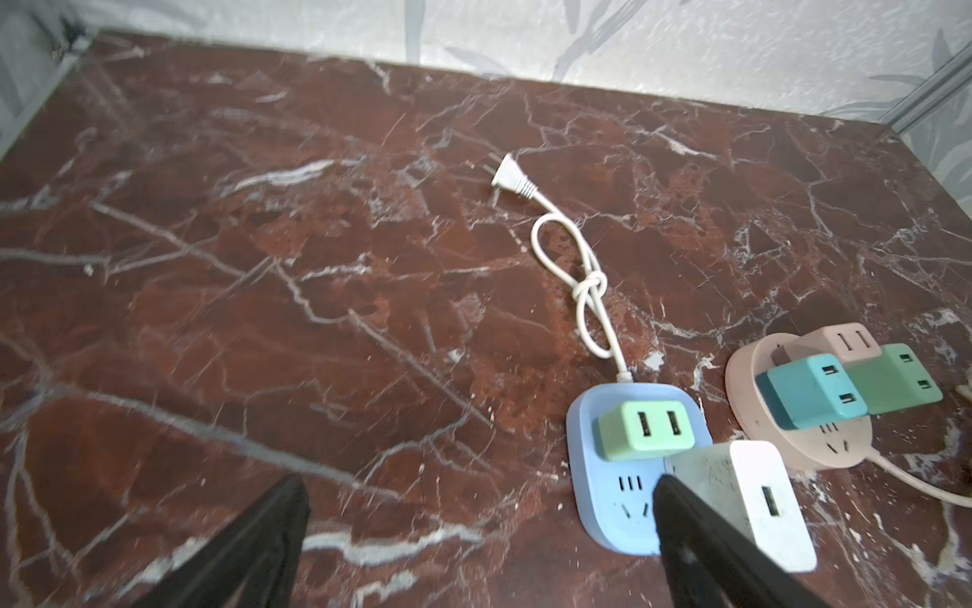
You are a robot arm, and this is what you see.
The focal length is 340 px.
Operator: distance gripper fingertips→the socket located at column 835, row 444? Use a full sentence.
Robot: The socket located at column 835, row 444 is located 32 centimetres from the end effector's fingertips.
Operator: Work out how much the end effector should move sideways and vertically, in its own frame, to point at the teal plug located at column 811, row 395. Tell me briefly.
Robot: Shift 23 centimetres right and 7 centimetres down.
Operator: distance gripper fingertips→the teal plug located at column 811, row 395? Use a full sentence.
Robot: The teal plug located at column 811, row 395 is located 26 centimetres from the end effector's fingertips.
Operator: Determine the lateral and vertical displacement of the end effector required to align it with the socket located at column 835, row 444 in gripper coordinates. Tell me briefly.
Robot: Move 27 centimetres right and 12 centimetres down.
